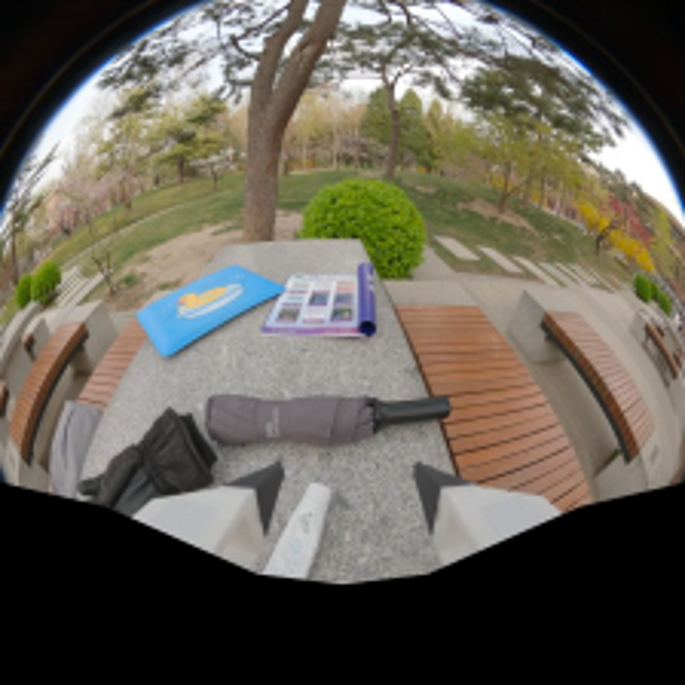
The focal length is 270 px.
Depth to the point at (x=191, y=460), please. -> 25.8 centimeters
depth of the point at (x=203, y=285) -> 62.9 centimeters
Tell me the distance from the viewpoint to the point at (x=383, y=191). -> 176.2 centimeters
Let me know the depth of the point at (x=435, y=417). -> 35.6 centimeters
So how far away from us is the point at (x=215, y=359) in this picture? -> 45.8 centimeters
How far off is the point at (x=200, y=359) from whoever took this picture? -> 45.7 centimeters
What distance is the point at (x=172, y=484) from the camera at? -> 24.0 centimeters
